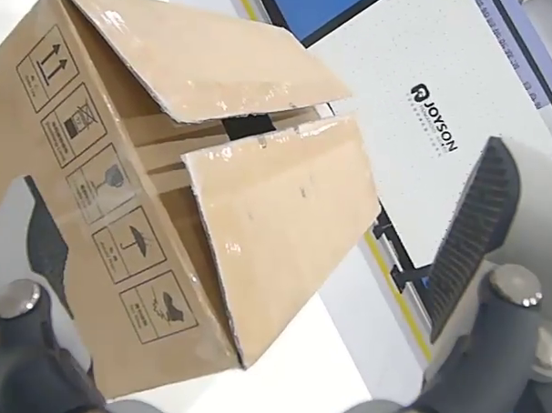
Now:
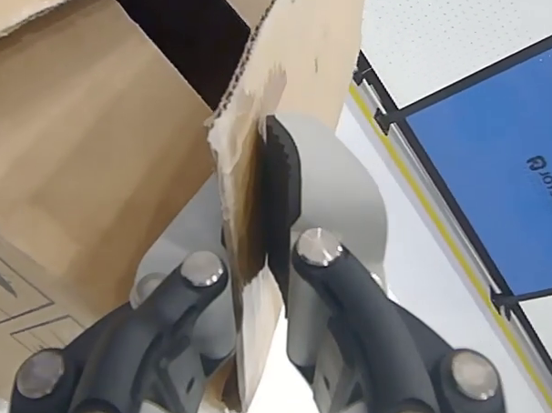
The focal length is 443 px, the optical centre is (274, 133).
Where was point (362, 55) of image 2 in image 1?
[383, 211]
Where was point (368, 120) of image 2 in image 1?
[384, 275]
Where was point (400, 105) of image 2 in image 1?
[417, 264]
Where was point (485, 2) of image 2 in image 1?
hidden
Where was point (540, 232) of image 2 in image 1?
out of view
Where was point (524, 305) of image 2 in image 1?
out of view
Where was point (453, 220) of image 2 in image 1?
hidden
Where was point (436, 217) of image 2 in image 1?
hidden
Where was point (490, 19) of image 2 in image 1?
hidden
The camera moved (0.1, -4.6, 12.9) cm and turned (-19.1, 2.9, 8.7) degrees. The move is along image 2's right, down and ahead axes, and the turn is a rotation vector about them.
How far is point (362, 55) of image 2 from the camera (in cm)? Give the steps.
Same point in image 1: (383, 211)
Lens distortion: small
With the camera's turn undone = (383, 211) rotated by (19.1, -2.9, -8.7) degrees = (359, 47)
Shift in y = 47 − 55 = -8 px, too small to triangulate
Depth ≈ 253.5 cm
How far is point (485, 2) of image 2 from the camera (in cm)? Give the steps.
Same point in image 1: hidden, so can't triangulate
Depth ≈ 214.0 cm
